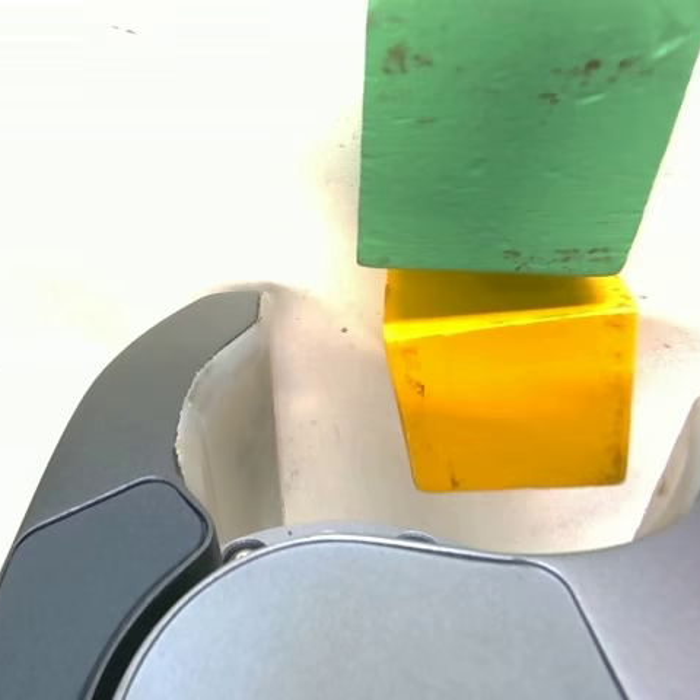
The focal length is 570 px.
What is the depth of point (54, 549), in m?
0.068
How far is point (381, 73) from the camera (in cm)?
7.6
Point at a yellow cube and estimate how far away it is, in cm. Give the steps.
Location: (511, 365)
Edges: (392, 379), (631, 387)
Size in the image = √((631 − 392)² + (387 − 379)²) = 239 px
True size ≈ 4.0 cm
Distance = focal length × true size ÷ size in the image = 570 × 4.0 ÷ 239 = 9.5 cm
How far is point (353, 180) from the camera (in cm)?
12.5
